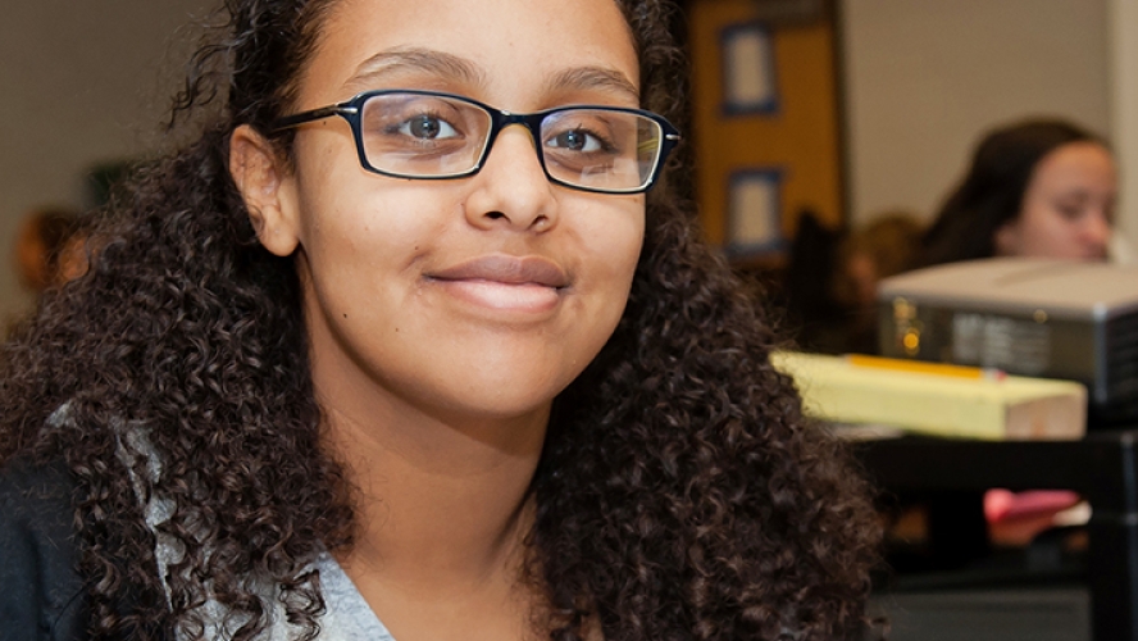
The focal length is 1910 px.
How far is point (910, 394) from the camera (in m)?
1.39
